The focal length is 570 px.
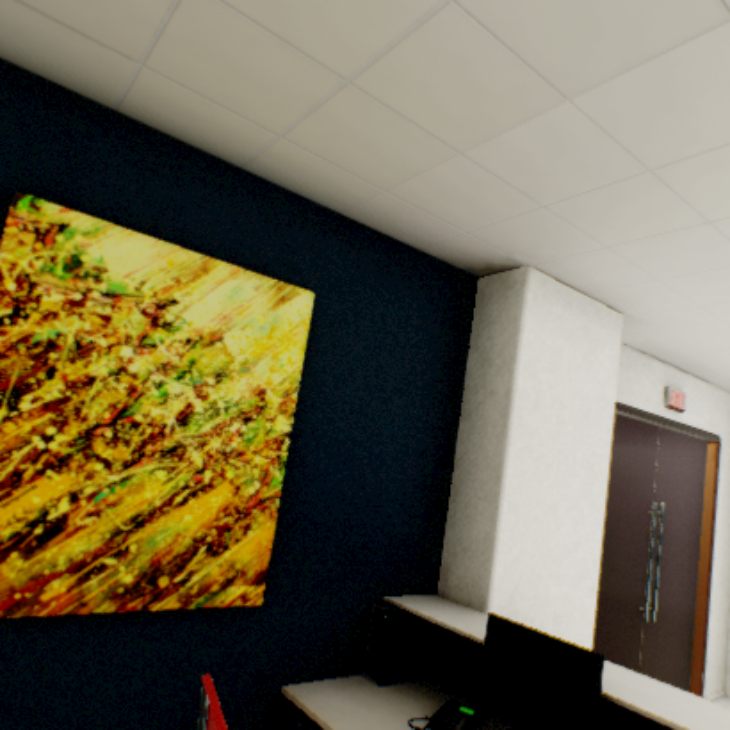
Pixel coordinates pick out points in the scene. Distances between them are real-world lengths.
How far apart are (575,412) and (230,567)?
2.10 metres

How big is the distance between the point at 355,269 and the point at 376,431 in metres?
0.84

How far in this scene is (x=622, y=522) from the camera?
14.3 feet

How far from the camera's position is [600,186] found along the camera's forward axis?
220 centimetres

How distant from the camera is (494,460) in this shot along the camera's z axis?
3014mm

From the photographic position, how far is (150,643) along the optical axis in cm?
235

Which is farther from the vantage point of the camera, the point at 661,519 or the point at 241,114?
the point at 661,519

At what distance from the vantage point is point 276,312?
2.69 meters

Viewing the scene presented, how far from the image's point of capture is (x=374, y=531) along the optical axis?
295 centimetres

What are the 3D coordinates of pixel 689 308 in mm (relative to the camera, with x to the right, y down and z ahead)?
(2019, -347, 3305)

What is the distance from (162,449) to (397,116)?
1553 millimetres

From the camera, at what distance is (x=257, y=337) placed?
2.63 meters

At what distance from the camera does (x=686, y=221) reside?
7.62 ft

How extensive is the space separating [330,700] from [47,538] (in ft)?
4.40

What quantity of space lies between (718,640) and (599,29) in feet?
19.0

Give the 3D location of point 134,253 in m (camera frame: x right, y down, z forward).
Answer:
(-0.87, -0.42, 2.39)

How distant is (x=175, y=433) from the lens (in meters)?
2.42

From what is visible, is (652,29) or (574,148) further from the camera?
(574,148)

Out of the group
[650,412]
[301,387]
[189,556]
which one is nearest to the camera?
[189,556]

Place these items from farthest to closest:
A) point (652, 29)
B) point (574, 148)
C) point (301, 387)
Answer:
point (301, 387) → point (574, 148) → point (652, 29)

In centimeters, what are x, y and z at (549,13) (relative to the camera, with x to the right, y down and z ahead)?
(49, -91, 148)

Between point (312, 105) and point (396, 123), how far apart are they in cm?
30

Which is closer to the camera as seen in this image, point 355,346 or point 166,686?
point 166,686
